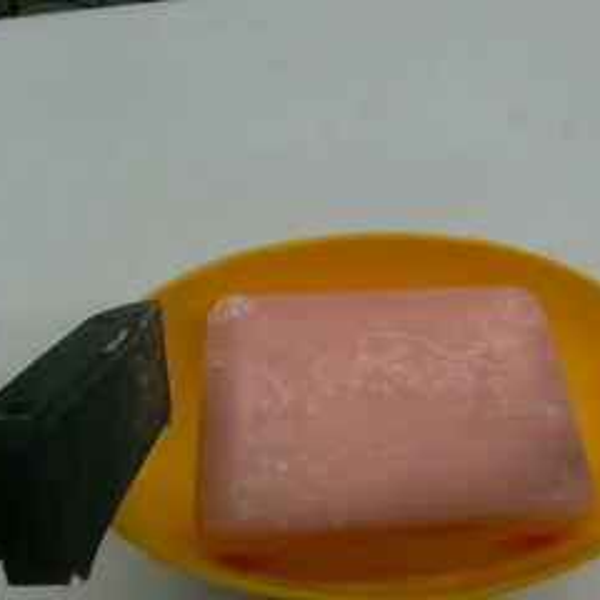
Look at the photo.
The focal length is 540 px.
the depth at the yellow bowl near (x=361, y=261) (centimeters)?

12.9 cm

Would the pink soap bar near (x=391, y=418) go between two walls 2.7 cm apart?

no

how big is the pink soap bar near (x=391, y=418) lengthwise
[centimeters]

7.3 cm

